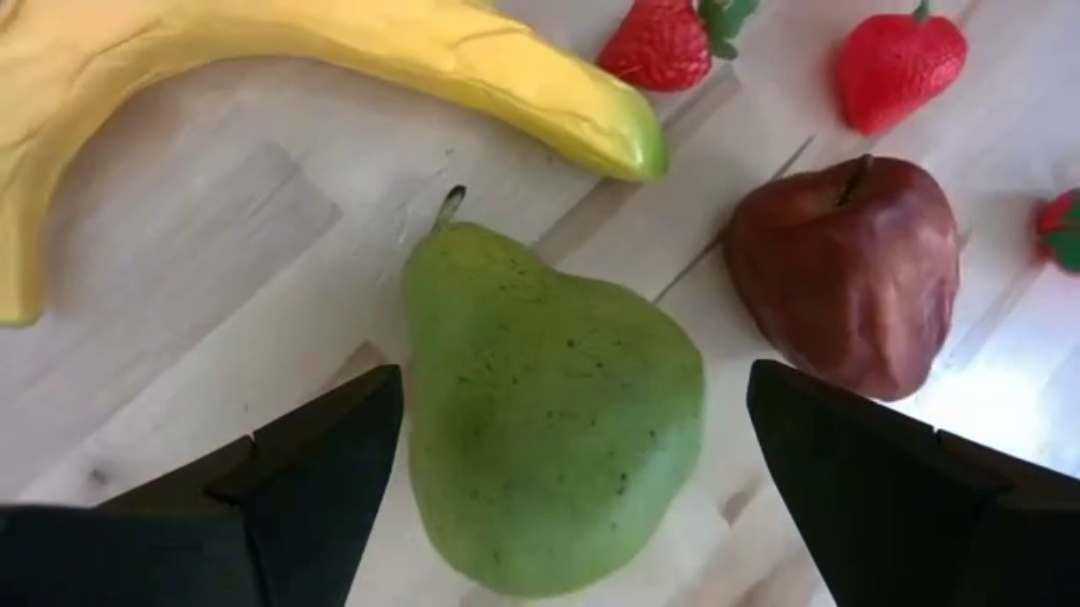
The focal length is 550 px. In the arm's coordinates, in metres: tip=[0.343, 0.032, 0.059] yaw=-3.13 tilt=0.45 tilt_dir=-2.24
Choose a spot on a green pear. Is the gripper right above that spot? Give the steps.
Green pear: pixel (549, 420)
Where the gripper would land: (590, 394)
Offset right in the picture ≈ -0.009 m
Offset up in the picture ≈ -0.004 m
Picture right, in the arm's axes = (cos(yaw), sin(yaw)) = (cos(-3.13), sin(-3.13)) = (-1.000, -0.012)
Picture up, in the arm's axes = (-sin(yaw), cos(yaw)) = (0.012, -1.000)
Move = offset right * picture right + offset up * picture up = -0.009 * (-1.000, -0.012) + (-0.004) * (0.012, -1.000) = (0.009, 0.004) m
Target = tip + move = (0.343, 0.032) + (0.009, 0.004) = (0.352, 0.036) m
Distance to move = sqrt(0.009^2 + 0.004^2) = 0.010 m
Lined up (within 0.02 m)? 0.010 < 0.02, so yes
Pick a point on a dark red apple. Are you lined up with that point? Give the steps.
Dark red apple: pixel (846, 268)
Where the gripper would land: (590, 394)
Offset right in the picture ≈ 0.081 m
Offset up in the picture ≈ 0.027 m
Picture right, in the arm's axes = (cos(yaw), sin(yaw)) = (cos(-3.13), sin(-3.13)) = (-1.000, -0.012)
Picture up, in the arm's axes = (-sin(yaw), cos(yaw)) = (0.012, -1.000)
Move = offset right * picture right + offset up * picture up = 0.081 * (-1.000, -0.012) + 0.027 * (0.012, -1.000) = (-0.081, -0.028) m
Target = tip + move = (0.343, 0.032) + (-0.081, -0.028) = (0.262, 0.004) m
Distance to move = sqrt((-0.081)^2 + (-0.028)^2) = 0.086 m
Lined up (within 0.02 m)? 0.086 >= 0.02, so no
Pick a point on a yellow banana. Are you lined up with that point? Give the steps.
Yellow banana: pixel (346, 32)
Where the gripper would land: (590, 394)
Offset right in the picture ≈ -0.047 m
Offset up in the picture ≈ 0.081 m
Picture right, in the arm's axes = (cos(yaw), sin(yaw)) = (cos(-3.13), sin(-3.13)) = (-1.000, -0.012)
Picture up, in the arm's axes = (-sin(yaw), cos(yaw)) = (0.012, -1.000)
Move = offset right * picture right + offset up * picture up = -0.047 * (-1.000, -0.012) + 0.081 * (0.012, -1.000) = (0.048, -0.080) m
Target = tip + move = (0.343, 0.032) + (0.048, -0.080) = (0.391, -0.048) m
Distance to move = sqrt(0.048^2 + (-0.080)^2) = 0.093 m
Lined up (within 0.02 m)? 0.093 >= 0.02, so no
